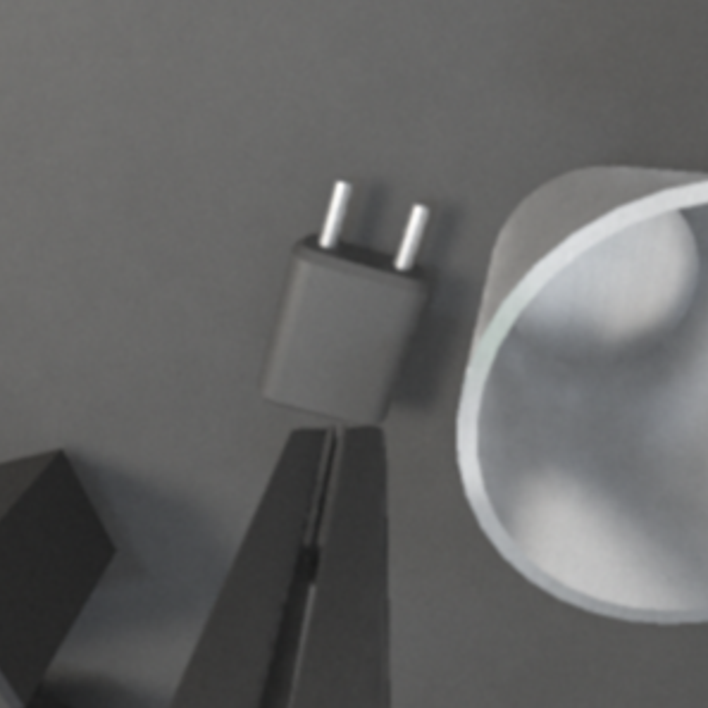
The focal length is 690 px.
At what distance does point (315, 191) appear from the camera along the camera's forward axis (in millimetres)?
173

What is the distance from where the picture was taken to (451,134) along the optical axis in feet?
0.535

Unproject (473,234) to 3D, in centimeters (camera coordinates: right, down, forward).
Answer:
(3.1, -3.1, 17.3)

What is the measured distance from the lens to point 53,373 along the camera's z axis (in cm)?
20.2

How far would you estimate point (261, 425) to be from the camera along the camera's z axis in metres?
0.204

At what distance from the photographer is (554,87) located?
0.510 ft

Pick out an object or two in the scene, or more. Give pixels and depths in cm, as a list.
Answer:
- cup [699, 389]: 15.8 cm
- charger [344, 320]: 16.7 cm

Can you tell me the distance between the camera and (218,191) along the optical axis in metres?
0.175

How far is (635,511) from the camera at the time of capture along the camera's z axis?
14.1 centimetres

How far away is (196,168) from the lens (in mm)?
173
